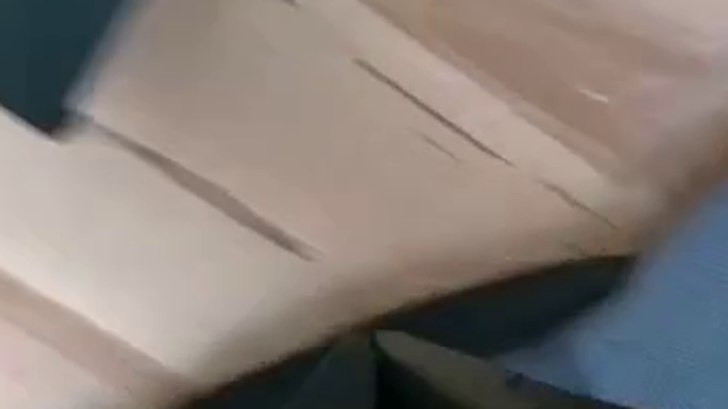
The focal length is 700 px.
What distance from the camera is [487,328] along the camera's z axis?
0.14 m

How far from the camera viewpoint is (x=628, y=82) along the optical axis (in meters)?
0.13

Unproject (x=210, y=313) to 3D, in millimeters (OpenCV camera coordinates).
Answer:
(-34, 24, 148)

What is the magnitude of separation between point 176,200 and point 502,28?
7.1 centimetres

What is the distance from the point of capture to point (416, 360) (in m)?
0.09

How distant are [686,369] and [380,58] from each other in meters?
0.08

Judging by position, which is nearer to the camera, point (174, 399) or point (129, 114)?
point (129, 114)

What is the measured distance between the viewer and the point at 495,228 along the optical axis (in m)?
0.14

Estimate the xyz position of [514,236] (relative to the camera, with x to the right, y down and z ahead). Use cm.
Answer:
(3.0, 0.7, 14.4)

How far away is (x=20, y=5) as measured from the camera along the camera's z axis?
125 millimetres

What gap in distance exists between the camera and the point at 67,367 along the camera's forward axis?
5.99 inches

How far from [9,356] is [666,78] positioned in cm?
15.0

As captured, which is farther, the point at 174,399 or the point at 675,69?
the point at 174,399

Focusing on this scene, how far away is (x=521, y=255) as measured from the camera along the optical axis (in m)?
0.14

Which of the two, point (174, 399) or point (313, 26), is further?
point (174, 399)

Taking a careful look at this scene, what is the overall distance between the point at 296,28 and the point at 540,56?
0.04 meters

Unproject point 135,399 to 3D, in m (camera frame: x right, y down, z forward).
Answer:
(-0.053, 0.046, 0.155)

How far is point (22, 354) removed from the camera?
151 mm

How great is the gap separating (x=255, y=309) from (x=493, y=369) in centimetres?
7.2

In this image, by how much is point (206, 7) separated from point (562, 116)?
0.07 m

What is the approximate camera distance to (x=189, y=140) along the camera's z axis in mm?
135
